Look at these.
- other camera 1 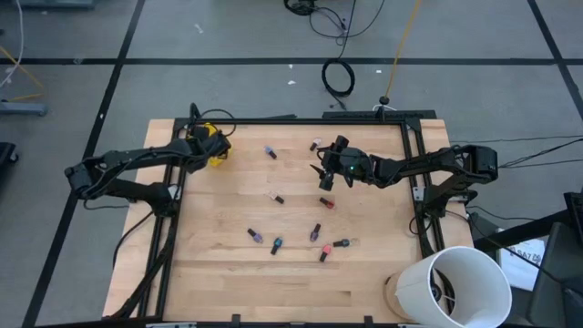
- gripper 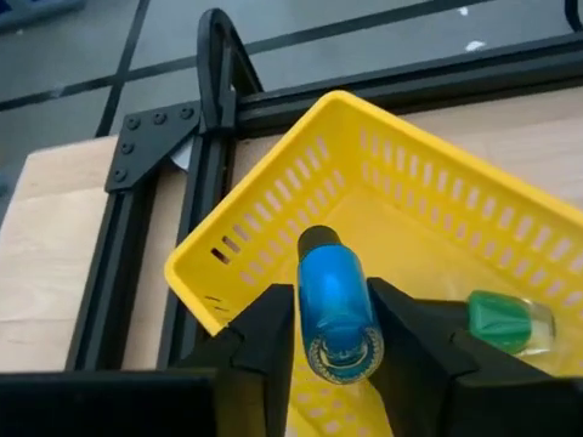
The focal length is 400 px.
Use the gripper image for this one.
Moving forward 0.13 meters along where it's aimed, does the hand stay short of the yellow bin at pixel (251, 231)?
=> No
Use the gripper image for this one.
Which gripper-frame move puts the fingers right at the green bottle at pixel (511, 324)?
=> Right by 0.077 meters; down by 0.036 meters; forward by 0.036 meters
